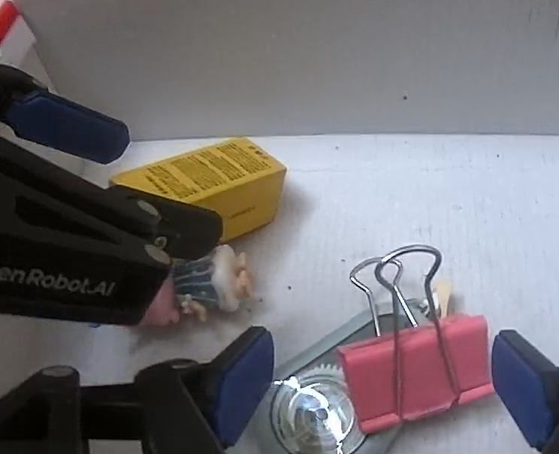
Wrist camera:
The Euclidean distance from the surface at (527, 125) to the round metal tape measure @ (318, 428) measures eighteen centimetres.
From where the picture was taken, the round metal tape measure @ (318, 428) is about twenty centimetres away.
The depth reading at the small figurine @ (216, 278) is twenty-three centimetres.
